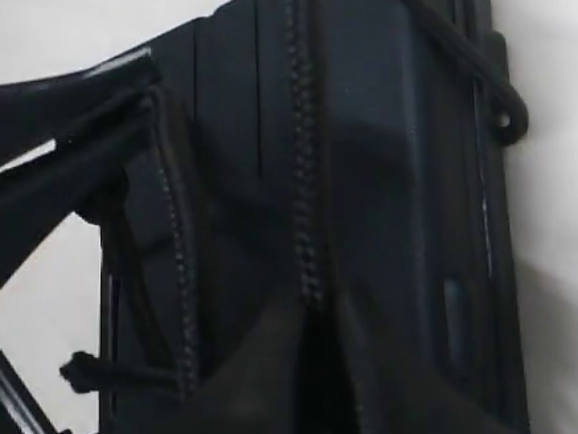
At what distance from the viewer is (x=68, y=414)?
0.432 metres

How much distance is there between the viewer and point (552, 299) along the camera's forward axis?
225 millimetres

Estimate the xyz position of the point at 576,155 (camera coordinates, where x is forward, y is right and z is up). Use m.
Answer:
(0.223, 0.099, 0.021)

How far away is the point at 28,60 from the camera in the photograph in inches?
20.94

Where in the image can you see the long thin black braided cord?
(304,90)

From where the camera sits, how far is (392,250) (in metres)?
0.197

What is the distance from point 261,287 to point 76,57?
1.065 ft

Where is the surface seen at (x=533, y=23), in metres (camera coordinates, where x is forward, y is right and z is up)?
(0.238, 0.091, 0.072)

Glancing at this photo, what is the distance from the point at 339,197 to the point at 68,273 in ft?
0.968

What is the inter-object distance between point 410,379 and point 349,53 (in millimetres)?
146

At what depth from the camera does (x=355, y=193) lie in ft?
0.675

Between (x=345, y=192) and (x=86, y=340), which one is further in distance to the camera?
(x=86, y=340)

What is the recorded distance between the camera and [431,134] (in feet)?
0.618

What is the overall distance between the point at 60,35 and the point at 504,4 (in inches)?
14.48

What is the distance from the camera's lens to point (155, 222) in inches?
10.77

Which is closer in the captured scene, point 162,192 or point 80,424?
point 162,192

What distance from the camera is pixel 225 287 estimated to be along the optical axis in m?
0.238
